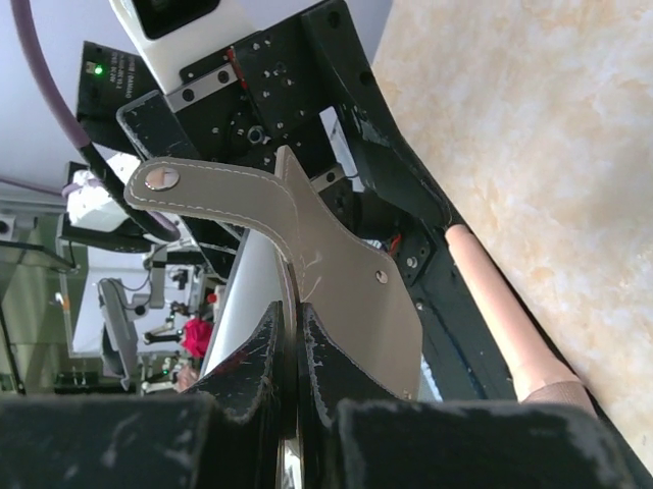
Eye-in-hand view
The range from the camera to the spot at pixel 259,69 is 21.9 cm.
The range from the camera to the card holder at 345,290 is 16.7 cm.
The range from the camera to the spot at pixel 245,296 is 16.6 cm.
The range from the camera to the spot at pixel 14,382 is 383.6 cm.
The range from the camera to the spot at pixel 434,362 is 49.9 cm.
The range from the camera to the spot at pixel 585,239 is 34.2 cm.
